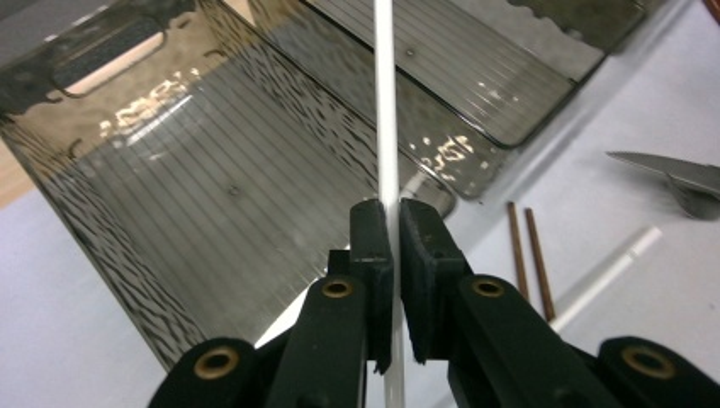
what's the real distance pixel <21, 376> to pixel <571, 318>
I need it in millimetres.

Best guess: 350 mm.

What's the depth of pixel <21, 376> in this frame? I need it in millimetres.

228 mm.

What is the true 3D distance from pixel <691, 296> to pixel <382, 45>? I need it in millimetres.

Best guess: 276 mm.

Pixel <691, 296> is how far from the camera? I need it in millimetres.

Its depth is about 242 mm.

